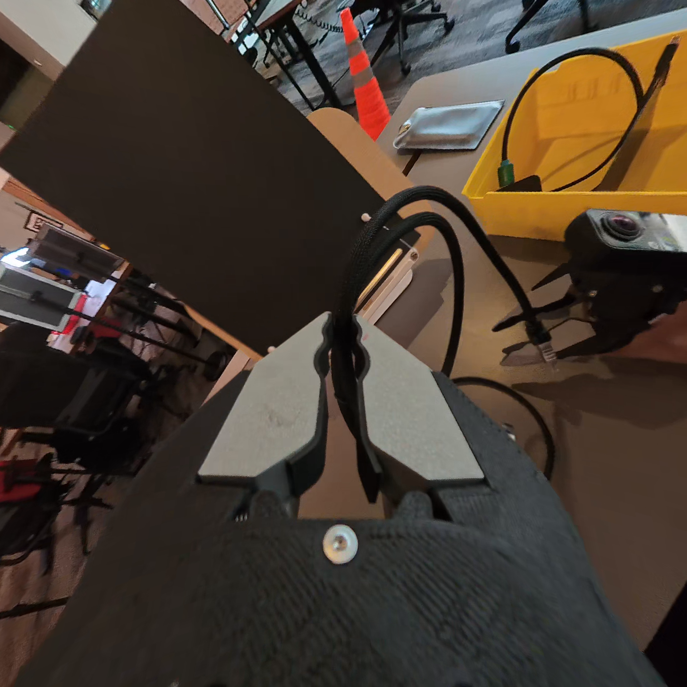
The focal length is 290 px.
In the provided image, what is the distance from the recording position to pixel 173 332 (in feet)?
9.086

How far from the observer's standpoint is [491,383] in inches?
14.99

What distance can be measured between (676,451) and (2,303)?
219.9 centimetres

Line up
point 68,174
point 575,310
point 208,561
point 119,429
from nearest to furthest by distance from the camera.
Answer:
point 208,561, point 575,310, point 68,174, point 119,429

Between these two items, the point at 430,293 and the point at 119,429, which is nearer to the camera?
the point at 430,293

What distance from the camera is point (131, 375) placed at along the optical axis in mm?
1921

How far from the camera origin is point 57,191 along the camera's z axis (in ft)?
1.148

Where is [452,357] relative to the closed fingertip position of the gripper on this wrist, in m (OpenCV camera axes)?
(0.091, 0.026, 0.089)

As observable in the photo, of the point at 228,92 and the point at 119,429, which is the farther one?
the point at 119,429

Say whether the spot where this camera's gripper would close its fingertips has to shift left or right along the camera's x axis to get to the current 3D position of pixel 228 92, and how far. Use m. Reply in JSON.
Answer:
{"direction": "left", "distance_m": 0.141}

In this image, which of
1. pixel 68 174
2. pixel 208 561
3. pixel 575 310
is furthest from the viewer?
pixel 68 174

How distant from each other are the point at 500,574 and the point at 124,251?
0.470m

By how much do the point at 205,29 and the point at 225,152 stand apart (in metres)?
0.134

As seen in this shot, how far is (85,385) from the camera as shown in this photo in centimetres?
176.1

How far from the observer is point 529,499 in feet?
0.198

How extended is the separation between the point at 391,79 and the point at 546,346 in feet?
9.599

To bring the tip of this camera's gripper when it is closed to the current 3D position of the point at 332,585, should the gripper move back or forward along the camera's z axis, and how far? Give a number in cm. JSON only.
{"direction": "back", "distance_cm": 10.8}

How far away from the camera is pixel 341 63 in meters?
2.964

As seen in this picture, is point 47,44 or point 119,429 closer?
point 119,429

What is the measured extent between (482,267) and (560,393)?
213 mm

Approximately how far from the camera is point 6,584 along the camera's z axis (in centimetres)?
274.6

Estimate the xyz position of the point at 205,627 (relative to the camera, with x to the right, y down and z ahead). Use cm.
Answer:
(-2.0, 4.0, 4.1)

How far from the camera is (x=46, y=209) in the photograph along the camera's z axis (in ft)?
11.150

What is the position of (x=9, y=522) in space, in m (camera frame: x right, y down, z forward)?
(-1.980, 1.063, 1.711)

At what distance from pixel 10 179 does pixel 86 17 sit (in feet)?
10.542

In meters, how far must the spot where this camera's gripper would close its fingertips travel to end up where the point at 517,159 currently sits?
0.487

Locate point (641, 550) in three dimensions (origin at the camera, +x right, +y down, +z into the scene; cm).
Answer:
(26.9, 18.8, 26.1)
